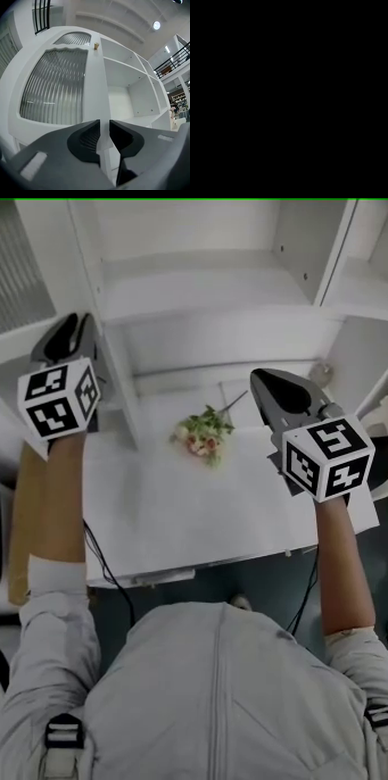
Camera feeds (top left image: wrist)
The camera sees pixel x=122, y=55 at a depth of 46cm.
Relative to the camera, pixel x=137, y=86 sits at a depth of 40cm.
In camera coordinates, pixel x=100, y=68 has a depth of 15cm.
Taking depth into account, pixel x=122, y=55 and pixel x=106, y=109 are 62cm apart.
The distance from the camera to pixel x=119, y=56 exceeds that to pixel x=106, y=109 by 37cm.
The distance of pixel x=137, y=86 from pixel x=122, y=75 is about 21cm.
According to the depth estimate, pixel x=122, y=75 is 34cm from the camera.
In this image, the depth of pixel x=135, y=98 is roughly 42cm.
